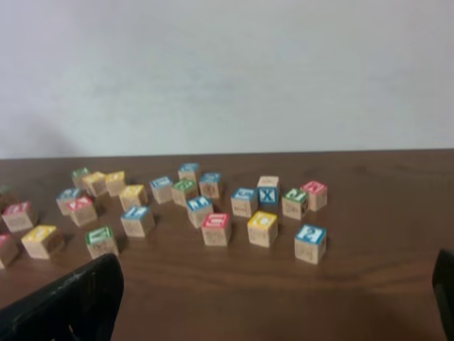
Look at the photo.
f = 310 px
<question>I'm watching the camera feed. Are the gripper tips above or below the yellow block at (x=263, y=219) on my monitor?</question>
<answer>Below</answer>
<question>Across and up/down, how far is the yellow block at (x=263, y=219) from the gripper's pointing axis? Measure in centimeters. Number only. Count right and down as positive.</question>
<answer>(-1, 15)</answer>
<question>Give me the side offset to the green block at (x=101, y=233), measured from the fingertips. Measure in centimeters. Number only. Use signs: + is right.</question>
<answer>-22</answer>
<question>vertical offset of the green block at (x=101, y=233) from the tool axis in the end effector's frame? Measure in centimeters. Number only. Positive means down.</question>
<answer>16</answer>
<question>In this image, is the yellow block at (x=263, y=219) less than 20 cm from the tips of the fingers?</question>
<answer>No</answer>
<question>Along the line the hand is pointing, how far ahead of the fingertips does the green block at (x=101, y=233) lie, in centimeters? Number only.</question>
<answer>24</answer>
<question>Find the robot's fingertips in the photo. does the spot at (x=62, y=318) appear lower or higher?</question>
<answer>Lower</answer>
